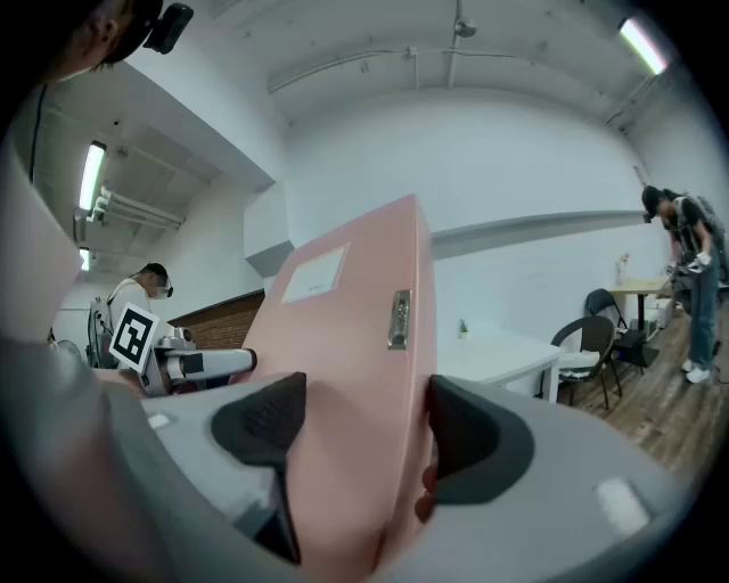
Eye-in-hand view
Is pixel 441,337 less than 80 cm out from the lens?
No
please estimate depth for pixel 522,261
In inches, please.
41.2 in
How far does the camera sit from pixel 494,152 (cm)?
96.3 cm
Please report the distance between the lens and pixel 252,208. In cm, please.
113.3 cm
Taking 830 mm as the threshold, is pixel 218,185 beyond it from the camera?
Yes
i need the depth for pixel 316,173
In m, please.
1.253 m
